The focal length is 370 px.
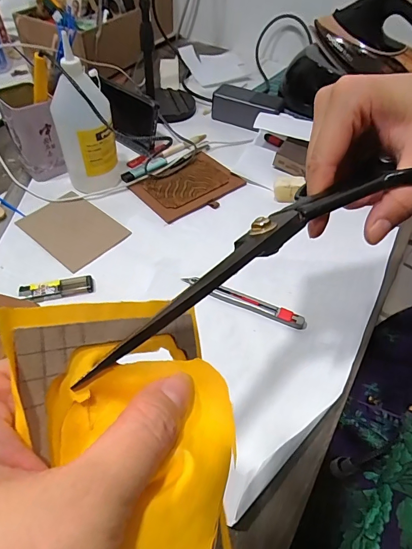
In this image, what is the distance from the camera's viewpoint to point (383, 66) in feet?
2.347

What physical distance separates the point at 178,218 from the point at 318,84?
0.446m

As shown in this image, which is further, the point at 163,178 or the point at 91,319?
the point at 163,178

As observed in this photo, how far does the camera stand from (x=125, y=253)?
47.6 centimetres

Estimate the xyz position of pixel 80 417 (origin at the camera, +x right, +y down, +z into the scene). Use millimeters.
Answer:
(-44, 50, 128)

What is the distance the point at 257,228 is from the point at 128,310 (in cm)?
7.9

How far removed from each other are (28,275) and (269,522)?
1.222 ft

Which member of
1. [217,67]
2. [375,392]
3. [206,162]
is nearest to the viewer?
[375,392]

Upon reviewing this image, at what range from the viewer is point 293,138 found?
0.616 meters

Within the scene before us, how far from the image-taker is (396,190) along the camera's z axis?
206 mm

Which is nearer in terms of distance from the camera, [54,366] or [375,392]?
[54,366]

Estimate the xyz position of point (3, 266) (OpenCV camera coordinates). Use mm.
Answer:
(-257, -10, 465)

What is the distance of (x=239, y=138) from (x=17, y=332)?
647mm

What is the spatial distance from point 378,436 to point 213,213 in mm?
348

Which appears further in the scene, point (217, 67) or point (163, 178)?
point (217, 67)

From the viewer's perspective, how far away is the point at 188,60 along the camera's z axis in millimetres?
901

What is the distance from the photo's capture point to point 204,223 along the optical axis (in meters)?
0.530

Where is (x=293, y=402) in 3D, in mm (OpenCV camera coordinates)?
(84, 123, 353)

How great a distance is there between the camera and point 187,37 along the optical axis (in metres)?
1.049

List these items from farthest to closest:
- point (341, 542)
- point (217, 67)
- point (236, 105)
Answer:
point (217, 67) → point (236, 105) → point (341, 542)

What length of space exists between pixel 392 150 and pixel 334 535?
0.303 m

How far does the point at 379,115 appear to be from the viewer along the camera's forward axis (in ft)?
0.694

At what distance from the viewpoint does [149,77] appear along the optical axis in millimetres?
683
